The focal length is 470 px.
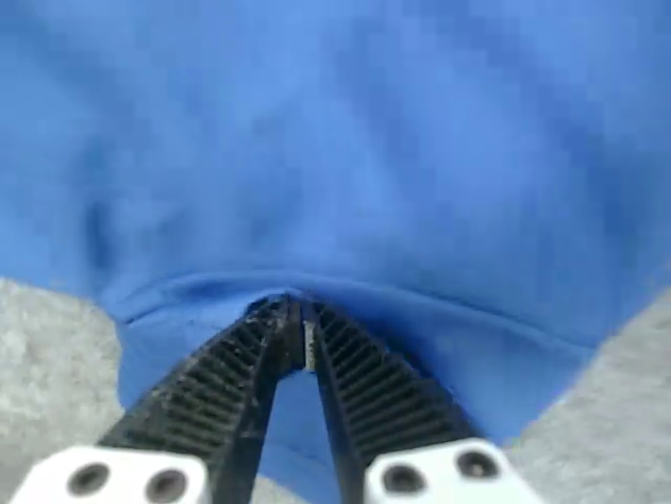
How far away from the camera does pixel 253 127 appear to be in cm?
12.5

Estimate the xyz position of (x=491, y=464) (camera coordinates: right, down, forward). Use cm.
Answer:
(2.6, 3.5, 7.7)

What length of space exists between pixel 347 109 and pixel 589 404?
12.2cm

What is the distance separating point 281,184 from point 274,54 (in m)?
0.033

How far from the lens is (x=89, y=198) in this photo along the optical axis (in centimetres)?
13.5

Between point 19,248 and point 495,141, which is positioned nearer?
point 495,141

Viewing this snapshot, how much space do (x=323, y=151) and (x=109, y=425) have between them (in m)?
0.126

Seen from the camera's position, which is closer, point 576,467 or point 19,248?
point 19,248

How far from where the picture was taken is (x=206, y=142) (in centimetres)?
12.7

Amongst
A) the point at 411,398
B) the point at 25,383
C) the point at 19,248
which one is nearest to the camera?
the point at 411,398

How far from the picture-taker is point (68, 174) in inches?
5.22

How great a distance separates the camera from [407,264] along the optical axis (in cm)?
13.0

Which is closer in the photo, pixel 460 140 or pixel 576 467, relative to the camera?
pixel 460 140

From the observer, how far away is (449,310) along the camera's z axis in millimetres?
133

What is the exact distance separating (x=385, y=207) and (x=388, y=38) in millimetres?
41

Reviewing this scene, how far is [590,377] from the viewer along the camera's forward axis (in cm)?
15.2

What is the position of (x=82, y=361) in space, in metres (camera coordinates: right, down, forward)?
(-0.083, 0.038, 0.161)

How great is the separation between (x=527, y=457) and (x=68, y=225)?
166 millimetres

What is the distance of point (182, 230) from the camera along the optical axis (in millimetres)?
136

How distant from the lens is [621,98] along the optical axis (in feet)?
0.366

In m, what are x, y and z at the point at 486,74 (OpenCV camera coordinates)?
(0.037, -0.041, 0.114)

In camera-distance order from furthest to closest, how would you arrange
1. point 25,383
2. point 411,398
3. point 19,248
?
1. point 25,383
2. point 19,248
3. point 411,398

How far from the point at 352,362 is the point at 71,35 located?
0.107 meters
